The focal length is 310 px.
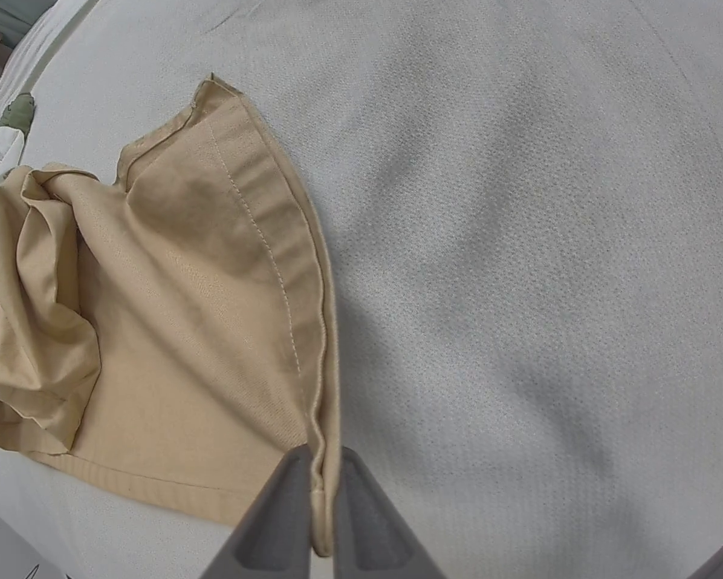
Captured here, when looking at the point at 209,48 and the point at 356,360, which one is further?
the point at 209,48

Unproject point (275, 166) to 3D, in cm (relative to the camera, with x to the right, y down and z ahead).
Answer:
(-3.4, -5.0, 11.8)

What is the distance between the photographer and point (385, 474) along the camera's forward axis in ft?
0.363

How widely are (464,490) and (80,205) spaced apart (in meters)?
0.224

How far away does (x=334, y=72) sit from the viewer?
5.51 inches

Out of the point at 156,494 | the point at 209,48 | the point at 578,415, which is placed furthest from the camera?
the point at 209,48

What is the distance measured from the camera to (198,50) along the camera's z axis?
17.5 cm

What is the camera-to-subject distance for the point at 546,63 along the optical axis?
0.113 metres

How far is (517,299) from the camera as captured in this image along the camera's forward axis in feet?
0.354

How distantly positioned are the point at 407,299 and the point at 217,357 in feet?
0.248

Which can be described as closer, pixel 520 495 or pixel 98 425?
pixel 520 495

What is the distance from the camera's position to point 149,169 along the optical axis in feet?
0.392

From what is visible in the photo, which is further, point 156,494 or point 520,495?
point 156,494

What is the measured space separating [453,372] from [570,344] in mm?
43

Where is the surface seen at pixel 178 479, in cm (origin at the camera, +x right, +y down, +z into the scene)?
(-8.7, 9.4, 12.3)

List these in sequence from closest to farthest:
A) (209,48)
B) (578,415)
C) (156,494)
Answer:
(578,415), (156,494), (209,48)

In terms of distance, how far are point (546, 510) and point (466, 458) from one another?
0.130 feet

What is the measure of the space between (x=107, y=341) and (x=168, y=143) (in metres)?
0.122

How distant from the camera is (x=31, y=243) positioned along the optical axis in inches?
4.55

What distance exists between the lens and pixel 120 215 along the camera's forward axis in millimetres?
129

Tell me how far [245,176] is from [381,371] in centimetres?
9.3

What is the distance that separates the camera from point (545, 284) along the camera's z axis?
106 mm

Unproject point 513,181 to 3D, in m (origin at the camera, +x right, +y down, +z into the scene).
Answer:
(0.059, -0.041, 0.112)
